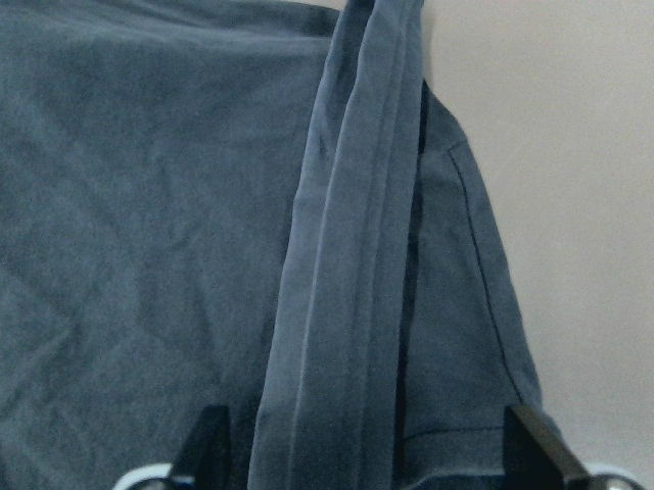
Q1. Find the depth of the raised hem strip at pixel x=346, y=256.
A1. 19.0 centimetres

Q2. in the picture how much farther away pixel x=558, y=53 is than pixel x=162, y=208
A2. 7.9 centimetres

Q3. What's the depth of pixel x=302, y=346 in this frame?
A3. 17.3 centimetres

